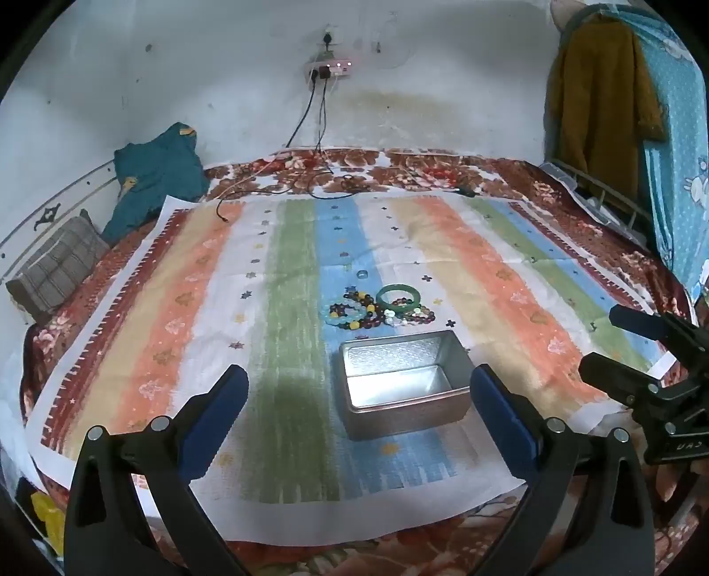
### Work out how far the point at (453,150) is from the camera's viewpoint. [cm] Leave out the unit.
110.7

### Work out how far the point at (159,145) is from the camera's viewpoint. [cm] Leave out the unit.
79.0

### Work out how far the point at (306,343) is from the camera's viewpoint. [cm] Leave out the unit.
37.8

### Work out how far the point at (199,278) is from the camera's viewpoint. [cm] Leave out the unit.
48.7

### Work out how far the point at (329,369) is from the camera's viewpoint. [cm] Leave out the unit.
34.7

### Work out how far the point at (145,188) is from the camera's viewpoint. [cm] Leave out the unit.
67.2

